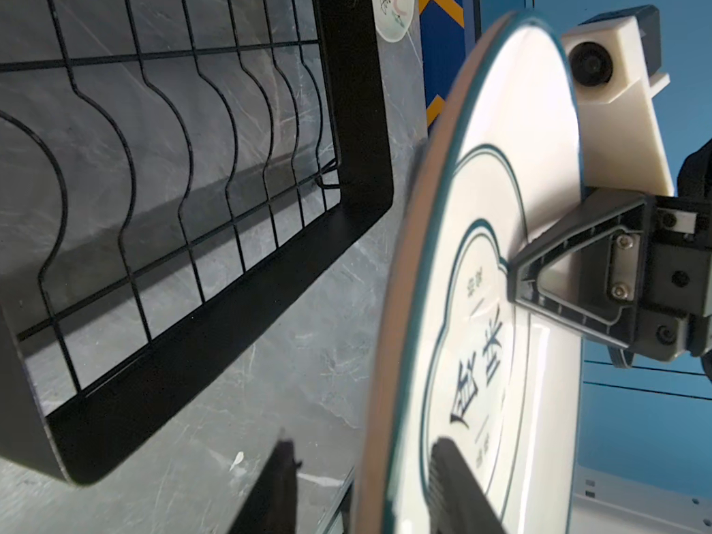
Is point (214, 439) at less than 700 mm from the camera? (Y/N)
=> Y
What's the range from the camera to point (404, 60)?
=> 563 mm
Which is farther out, point (229, 233) or point (390, 495)?
=> point (229, 233)
